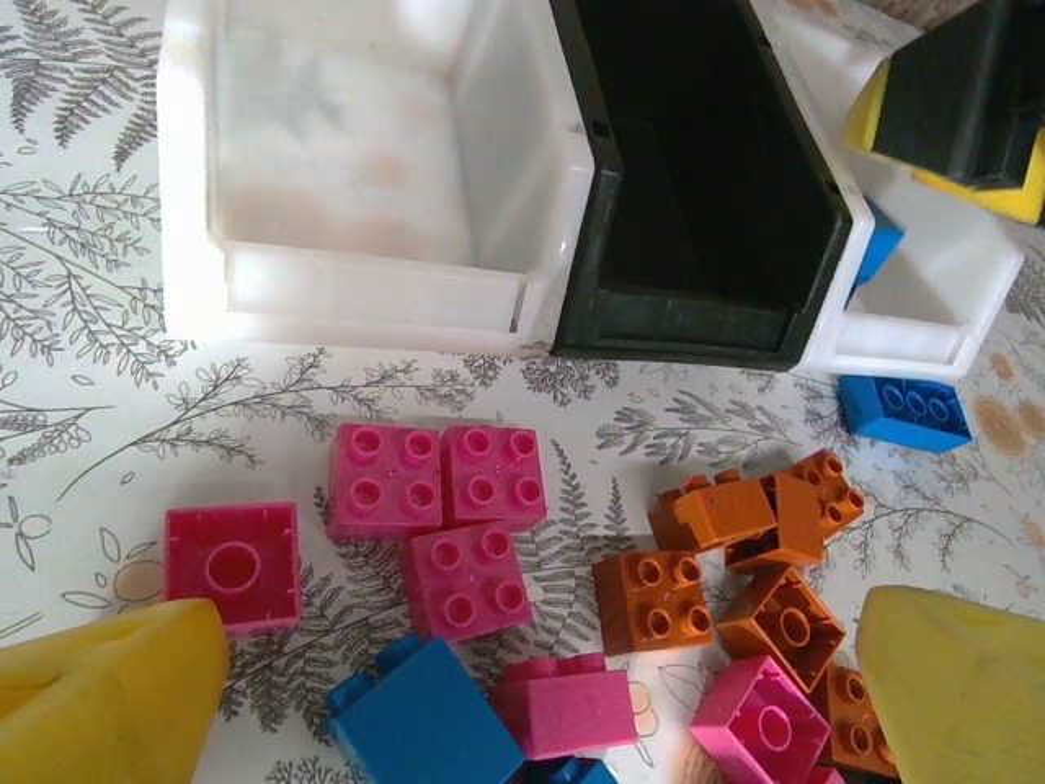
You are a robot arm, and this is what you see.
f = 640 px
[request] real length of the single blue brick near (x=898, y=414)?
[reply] about 6.7 centimetres
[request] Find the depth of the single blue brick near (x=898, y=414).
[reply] about 30.5 centimetres
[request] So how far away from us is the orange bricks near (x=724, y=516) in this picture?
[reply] about 22.0 centimetres
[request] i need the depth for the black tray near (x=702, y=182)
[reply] about 31.9 centimetres
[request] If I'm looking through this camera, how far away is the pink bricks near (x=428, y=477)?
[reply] about 19.7 centimetres
